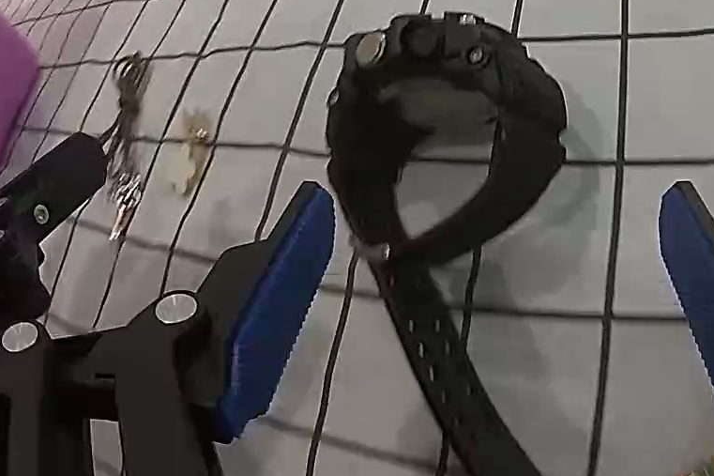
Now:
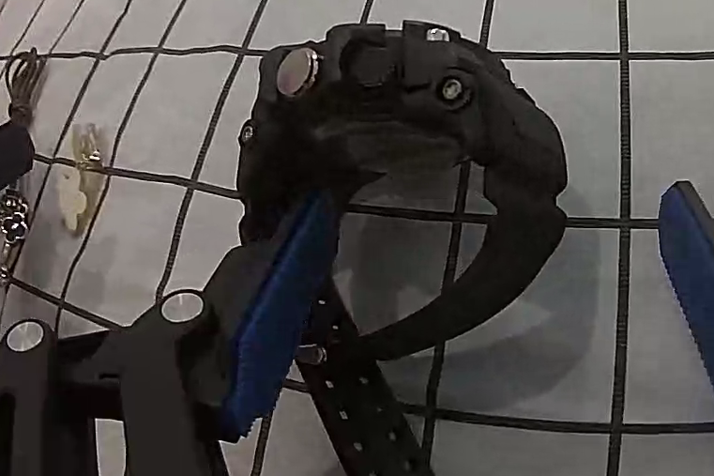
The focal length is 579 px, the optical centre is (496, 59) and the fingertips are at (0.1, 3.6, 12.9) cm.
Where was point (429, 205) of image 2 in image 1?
[472, 152]
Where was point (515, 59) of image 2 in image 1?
[538, 42]
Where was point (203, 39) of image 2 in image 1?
[289, 38]
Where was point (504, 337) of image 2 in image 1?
[525, 245]
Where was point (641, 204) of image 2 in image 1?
[633, 148]
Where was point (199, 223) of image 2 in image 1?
[290, 180]
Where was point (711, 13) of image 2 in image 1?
out of view
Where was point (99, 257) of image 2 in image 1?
[205, 213]
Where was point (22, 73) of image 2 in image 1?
[128, 74]
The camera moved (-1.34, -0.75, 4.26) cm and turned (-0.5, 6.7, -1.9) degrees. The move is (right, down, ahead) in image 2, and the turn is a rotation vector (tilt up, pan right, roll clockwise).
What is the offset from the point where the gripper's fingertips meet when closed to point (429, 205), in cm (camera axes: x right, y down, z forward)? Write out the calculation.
In image 1: (472, 152)
Lens distortion: small
Corrected for the turn = (472, 152) rotated by (0.5, -6.7, 1.9) degrees = (401, 146)
Disparity in y = 146 - 205 = -59 px
Pixels from centre = 146 - 59 = 87 px
Depth = (focal length × move down - pixels from centre × move ahead) / disparity = (579 × (-0.75) - 87 × 4.26) / (-59) = (-434.25 - 370.62) / (-59) = -804.87 / (-59) = 13.6 cm
Right of the camera = (x - centre x) × depth / focal length = (429 - 496) × 13.6 / 579 = -1.6 cm
Down from the camera = (y - centre y) × depth / focal length = (205 - 59) × 13.6 / 579 = 3.4 cm
Offset = (right, down, depth) - fingertips = (-1.6, 3.4, 13.6) - (0.1, 3.6, 12.9) = (-1.7, -0.2, 0.7) cm
If I closed now, would that point be between the fingertips? maybe
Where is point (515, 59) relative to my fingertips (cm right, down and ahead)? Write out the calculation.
In image 1: (538, 42)
Lens distortion: small
Corrected for the turn = (538, 42) rotated by (0.5, -6.7, 1.9) degrees = (471, 37)
Disparity in x = 471 - 515 = -44 px
Pixels from centre = 471 - 496 = -25 px
Depth = (focal length × move right - pixels from centre × move ahead) / disparity = (579 × (-1.34) - (-25) × 4.26) / (-44) = (-775.86 - (-106.5)) / (-44) = -669.36 / (-44) = 15.2 cm
Right of the camera = (x - centre x) × depth / focal length = (515 - 496) × 15.2 / 579 = 0.5 cm
Down from the camera = (y - centre y) × depth / focal length = (59 - 59) × 15.2 / 579 = 0.0 cm
Offset = (right, down, depth) - fingertips = (0.5, 0.0, 15.2) - (0.1, 3.6, 12.9) = (0.4, -3.6, 2.3) cm
If I closed now, would that point be between the fingertips? no
